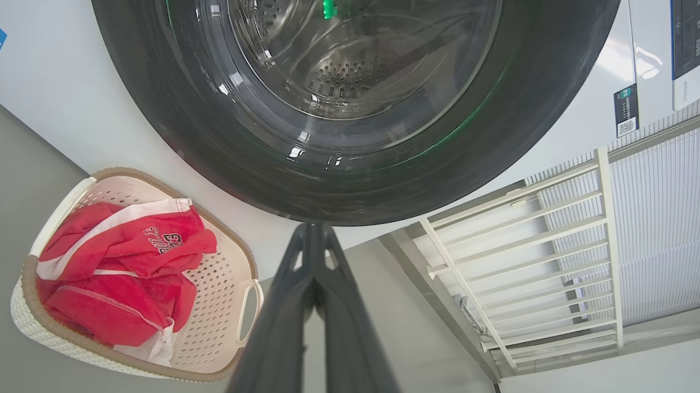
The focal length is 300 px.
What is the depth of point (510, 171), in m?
0.39
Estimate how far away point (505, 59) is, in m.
0.28
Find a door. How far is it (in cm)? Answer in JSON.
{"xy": [215, 121], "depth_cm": 35.4}
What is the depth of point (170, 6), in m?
0.29
